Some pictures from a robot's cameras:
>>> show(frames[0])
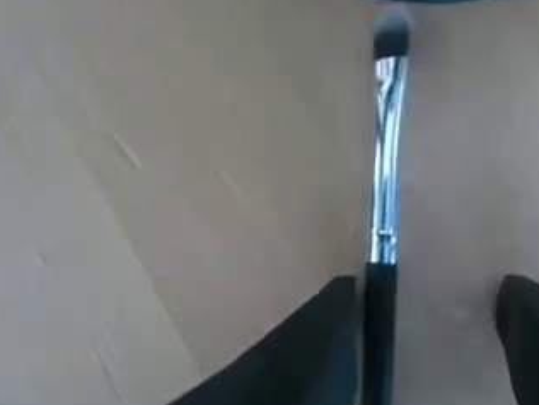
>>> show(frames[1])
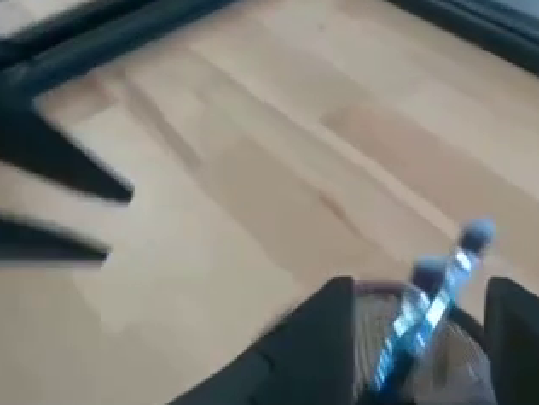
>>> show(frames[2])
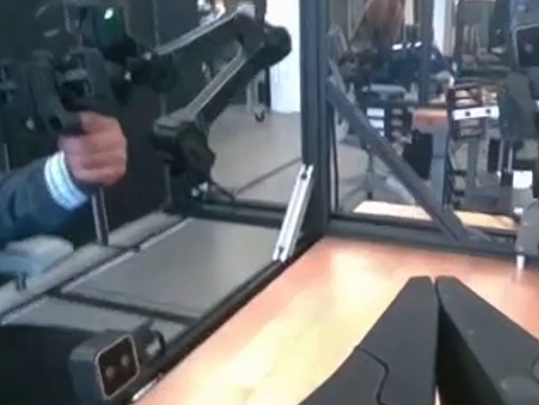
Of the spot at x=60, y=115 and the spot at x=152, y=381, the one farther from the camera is the spot at x=60, y=115.
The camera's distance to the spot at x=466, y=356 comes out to seven centimetres.
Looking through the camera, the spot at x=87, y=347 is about forty-nine centimetres away.
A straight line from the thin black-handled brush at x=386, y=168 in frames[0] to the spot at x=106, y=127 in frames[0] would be six centimetres long.
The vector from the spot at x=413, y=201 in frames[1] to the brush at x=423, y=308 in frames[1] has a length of eighteen centimetres.
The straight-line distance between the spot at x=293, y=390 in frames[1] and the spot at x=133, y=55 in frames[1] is fifty-two centimetres.
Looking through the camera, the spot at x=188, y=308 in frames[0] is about eleven centimetres away.
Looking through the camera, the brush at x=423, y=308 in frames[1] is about seventeen centimetres away.
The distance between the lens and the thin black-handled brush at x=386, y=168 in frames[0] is ten centimetres.
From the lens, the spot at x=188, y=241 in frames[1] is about thirty-seven centimetres away.
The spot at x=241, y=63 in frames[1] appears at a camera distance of fifty centimetres.
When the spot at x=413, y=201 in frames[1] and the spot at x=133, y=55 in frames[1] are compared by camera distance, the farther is the spot at x=133, y=55 in frames[1].
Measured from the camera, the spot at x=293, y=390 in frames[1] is six centimetres away.
